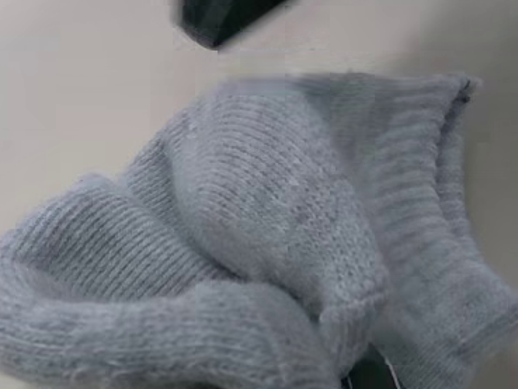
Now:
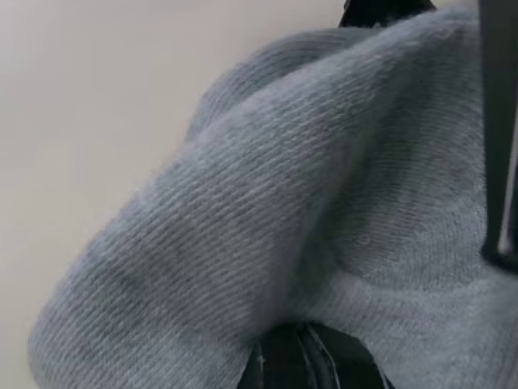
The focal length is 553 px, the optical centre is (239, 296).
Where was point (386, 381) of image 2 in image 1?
on the gripper
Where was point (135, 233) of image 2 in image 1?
moved
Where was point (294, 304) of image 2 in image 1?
moved
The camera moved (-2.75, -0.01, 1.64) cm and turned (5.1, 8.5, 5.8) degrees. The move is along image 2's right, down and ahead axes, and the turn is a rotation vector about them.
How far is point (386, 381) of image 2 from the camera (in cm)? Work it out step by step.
Match in image 1: it moves with the camera, so can't triangulate
Depth by eye ≈ 7.1 cm
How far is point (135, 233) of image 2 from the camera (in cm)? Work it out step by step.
Match in image 1: it moved, so can't triangulate
Depth by eye ≈ 8.0 cm
